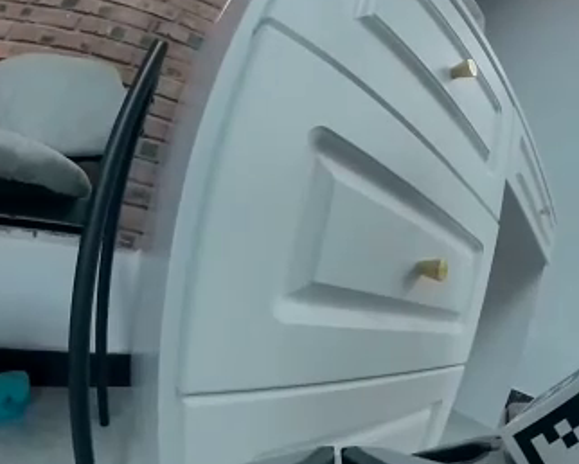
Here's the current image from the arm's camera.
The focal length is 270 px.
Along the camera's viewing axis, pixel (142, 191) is 723 millimeters out.
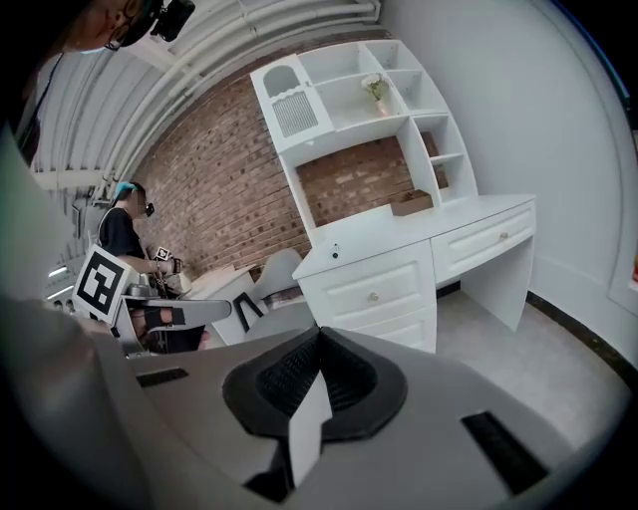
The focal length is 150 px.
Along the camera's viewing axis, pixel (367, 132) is 687 millimeters out.
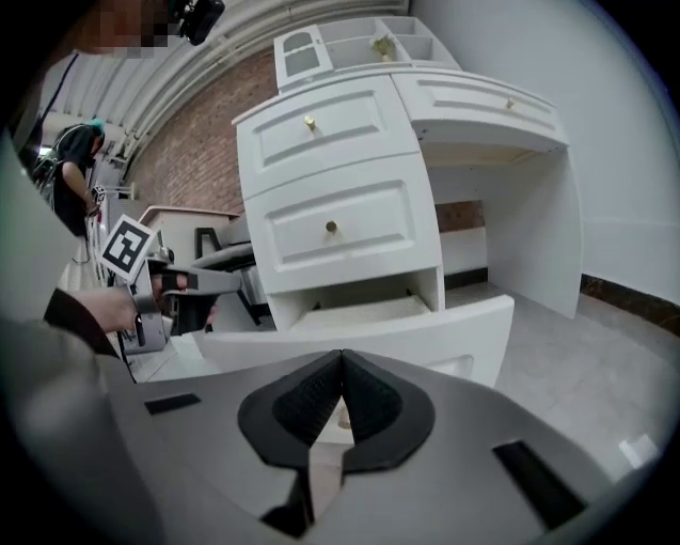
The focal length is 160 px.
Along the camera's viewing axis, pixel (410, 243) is 282 millimeters out.
